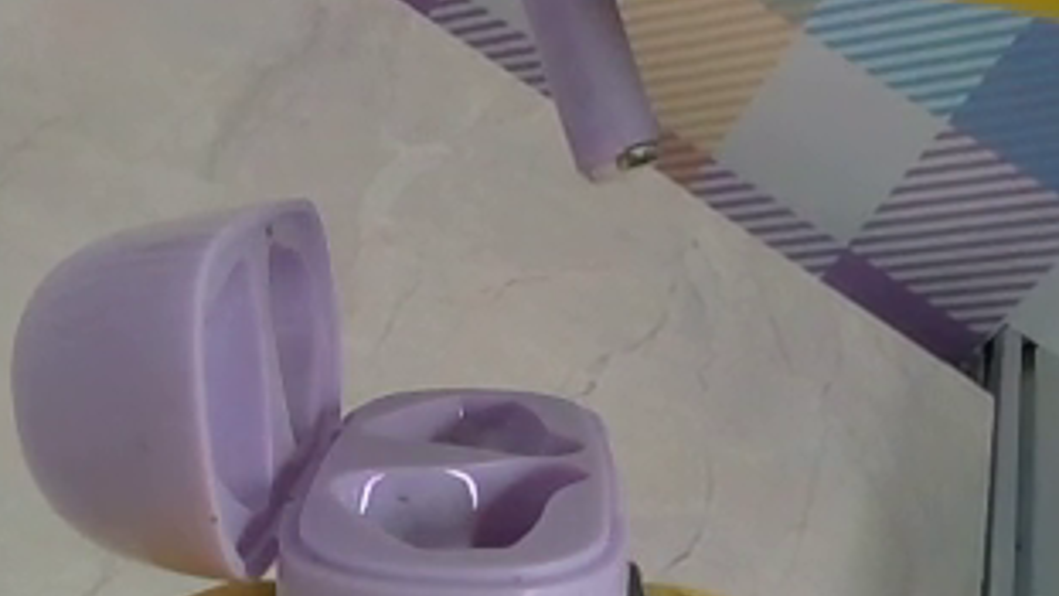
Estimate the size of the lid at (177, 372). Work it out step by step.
Physical span ≈ 2.1 cm
Edges: (177, 226), (177, 567)
Span in pixels = 567 − 226 = 341 px
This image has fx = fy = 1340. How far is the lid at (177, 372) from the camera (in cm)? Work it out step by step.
Depth = focal length × physical span ÷ span in pixels = 1340 × 2.1 ÷ 341 = 8.3 cm
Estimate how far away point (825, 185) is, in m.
0.717
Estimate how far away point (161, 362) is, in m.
0.076
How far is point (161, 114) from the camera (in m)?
0.522
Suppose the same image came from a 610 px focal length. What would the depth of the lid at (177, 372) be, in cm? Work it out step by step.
Depth = focal length × physical span ÷ span in pixels = 610 × 2.1 ÷ 341 = 3.8 cm
